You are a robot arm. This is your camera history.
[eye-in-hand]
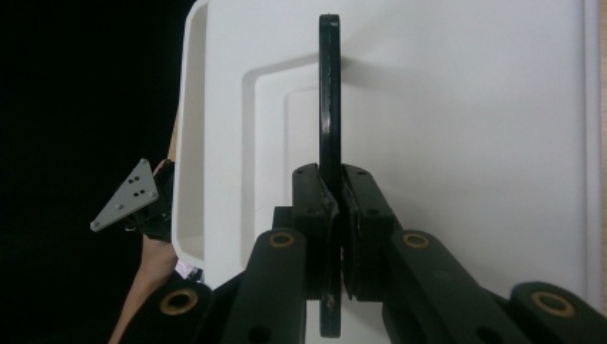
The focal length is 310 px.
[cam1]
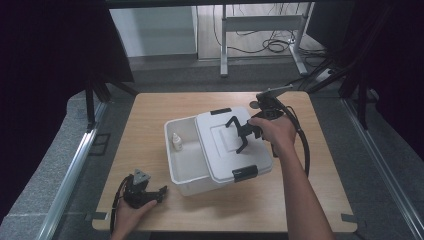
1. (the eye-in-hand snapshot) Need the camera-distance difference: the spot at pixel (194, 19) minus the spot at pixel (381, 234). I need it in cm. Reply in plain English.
My estimate is 21.7cm.
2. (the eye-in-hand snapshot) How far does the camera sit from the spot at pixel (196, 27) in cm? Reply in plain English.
Approximately 29.6cm.
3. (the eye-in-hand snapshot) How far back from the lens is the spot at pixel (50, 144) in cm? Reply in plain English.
Somewhere near 93.9cm.
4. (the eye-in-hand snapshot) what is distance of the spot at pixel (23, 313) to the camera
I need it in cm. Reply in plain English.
96.1cm or so.
